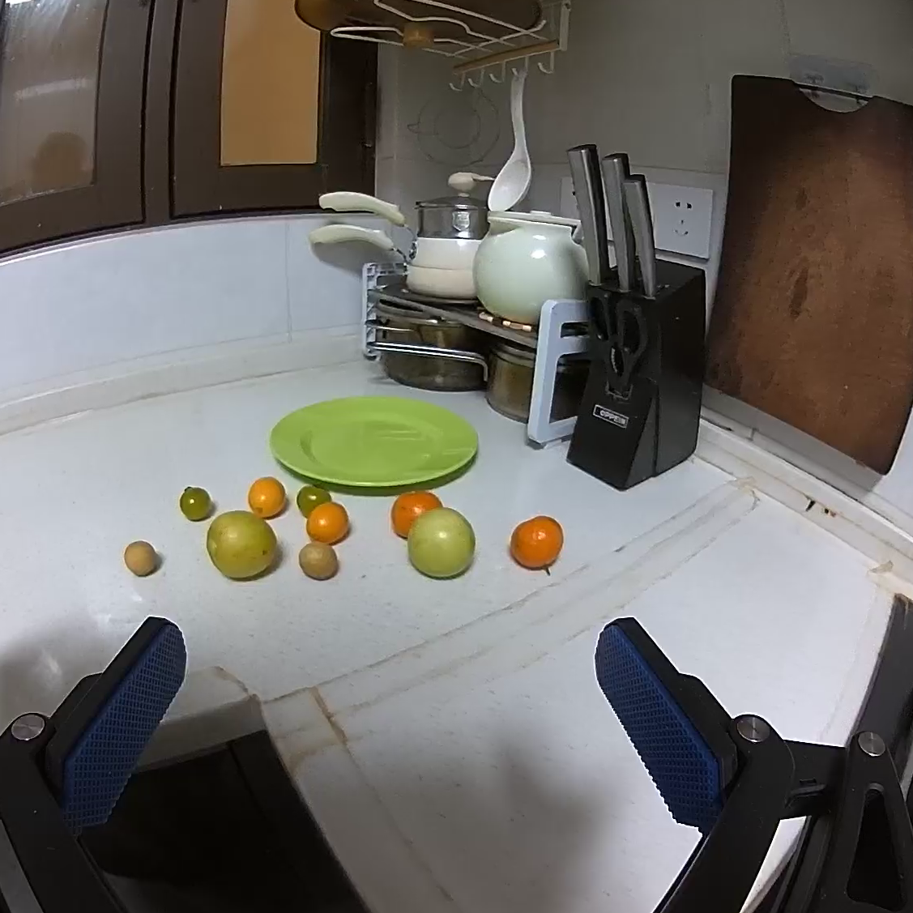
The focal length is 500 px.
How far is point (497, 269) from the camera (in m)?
0.517
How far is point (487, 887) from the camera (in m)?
0.162
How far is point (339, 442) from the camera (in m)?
0.545
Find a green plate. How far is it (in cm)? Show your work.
Position in the image: (354, 442)
Opposite edges: (270, 442), (476, 442)
Apparent span = 476 - 270 = 206 px
Real span: about 21.6 cm
Depth = focal length * real span / apparent span = 500 * 21.6 / 206 = 52.4 cm
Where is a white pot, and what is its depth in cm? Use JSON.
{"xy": [530, 259], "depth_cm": 48.6}
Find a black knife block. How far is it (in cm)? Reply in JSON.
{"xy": [633, 435], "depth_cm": 44.8}
